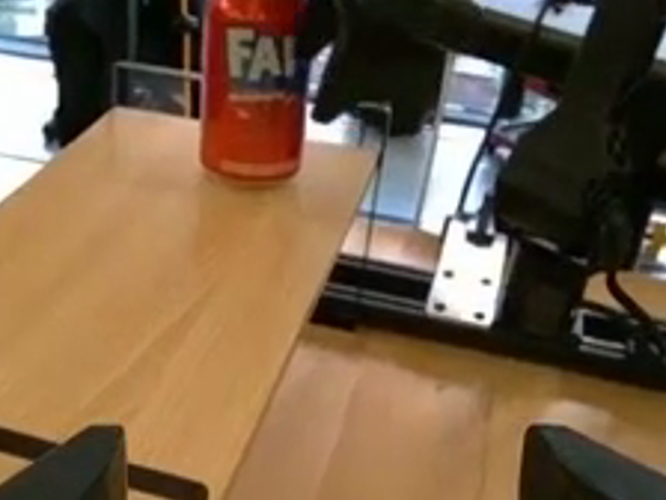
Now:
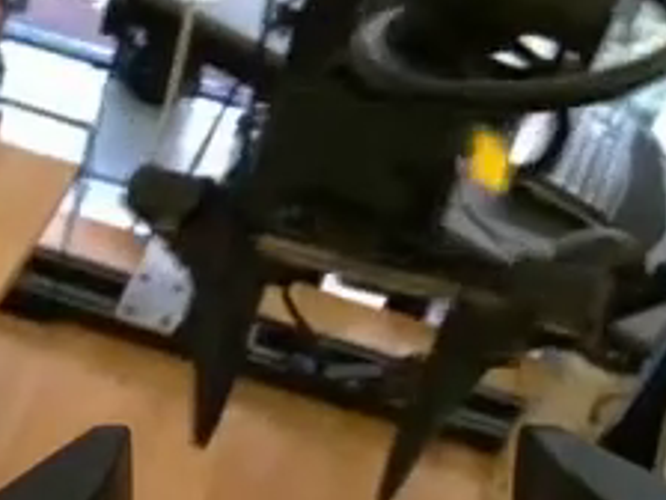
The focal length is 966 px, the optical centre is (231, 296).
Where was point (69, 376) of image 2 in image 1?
[386, 377]
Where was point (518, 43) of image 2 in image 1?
moved
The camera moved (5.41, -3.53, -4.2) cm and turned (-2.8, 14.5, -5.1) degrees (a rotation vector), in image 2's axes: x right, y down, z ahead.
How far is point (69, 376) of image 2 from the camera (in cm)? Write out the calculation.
Match in image 1: (386, 377)
Lens distortion: small
With the camera's turn undone = (386, 377) rotated by (2.8, -14.5, 5.1) degrees = (134, 331)
Shift in x = 134 - 69 = 65 px
Pixels from centre = 134 - 231 = -97 px
Depth = (focal length × move right - pixels from centre × move ahead) / shift = (966 × 5.41 - (-97) × (-4.2)) / 65 = (5226.06 - 407.4) / 65 = 4818.66 / 65 = 74.1 cm
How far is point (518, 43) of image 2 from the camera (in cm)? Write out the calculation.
Match in image 1: it moved, so can't triangulate
Estimated depth ≈ 31.9 cm
